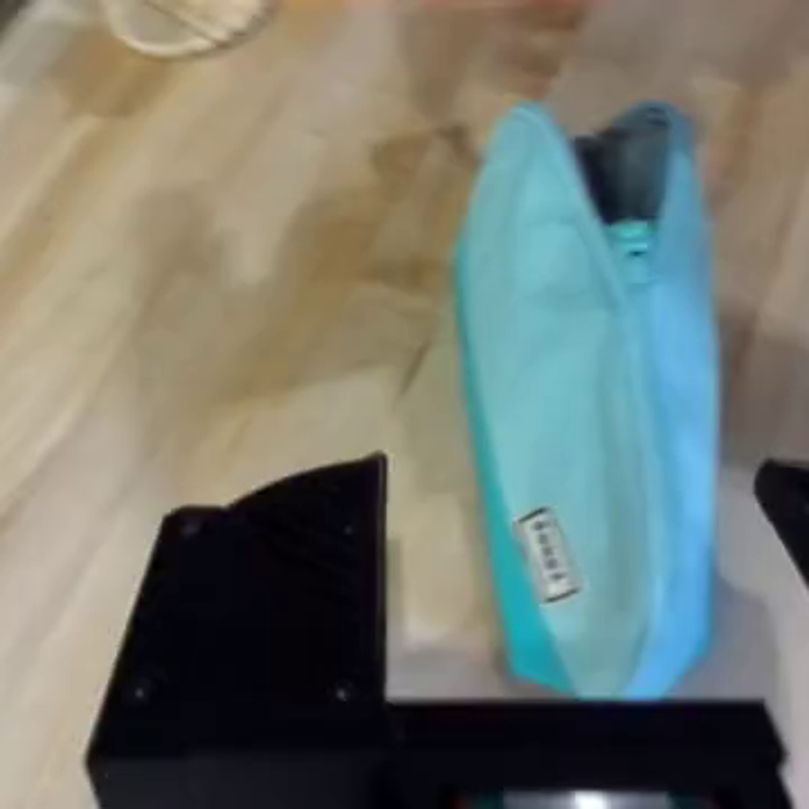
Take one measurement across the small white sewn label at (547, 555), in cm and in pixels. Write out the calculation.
Actual size ≈ 3.1 cm
Endpoints: (532, 513), (562, 595)
Size in the image = √((562 - 532)² + (595 - 513)²) = 87 px
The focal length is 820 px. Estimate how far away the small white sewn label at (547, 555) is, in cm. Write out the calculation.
Distance = focal length · actual size / size in the image = 820 · 3.1 / 87 = 29.2 cm
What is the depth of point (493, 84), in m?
0.439
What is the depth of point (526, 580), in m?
0.305
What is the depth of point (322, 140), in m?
0.434
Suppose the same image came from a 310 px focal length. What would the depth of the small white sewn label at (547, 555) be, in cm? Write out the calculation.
Distance = focal length · actual size / size in the image = 310 · 3.1 / 87 = 11.0 cm
